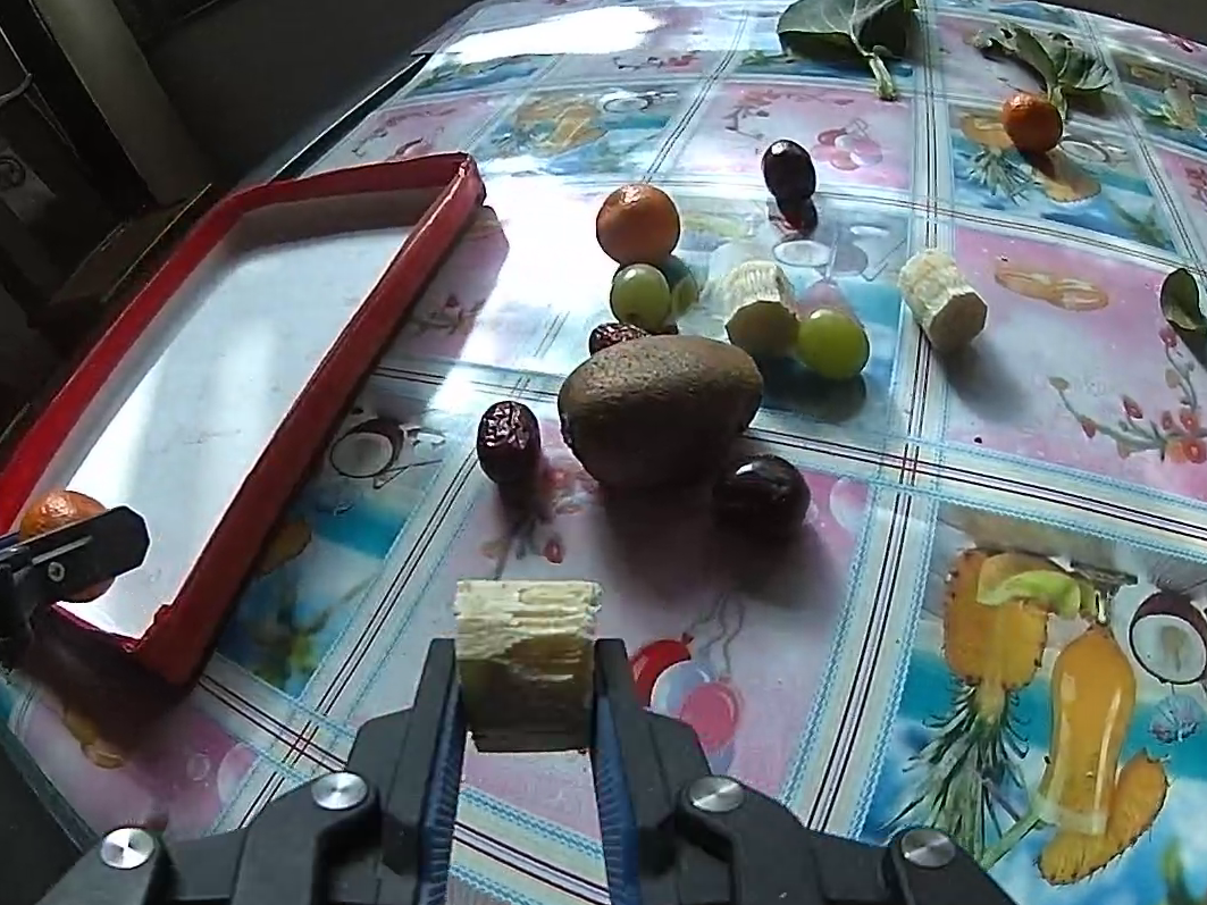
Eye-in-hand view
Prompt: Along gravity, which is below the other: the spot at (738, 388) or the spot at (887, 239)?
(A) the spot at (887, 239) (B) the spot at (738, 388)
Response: A

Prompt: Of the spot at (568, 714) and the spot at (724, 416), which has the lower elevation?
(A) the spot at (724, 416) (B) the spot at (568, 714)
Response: A

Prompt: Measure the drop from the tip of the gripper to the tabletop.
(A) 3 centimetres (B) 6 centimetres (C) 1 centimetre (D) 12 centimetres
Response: B

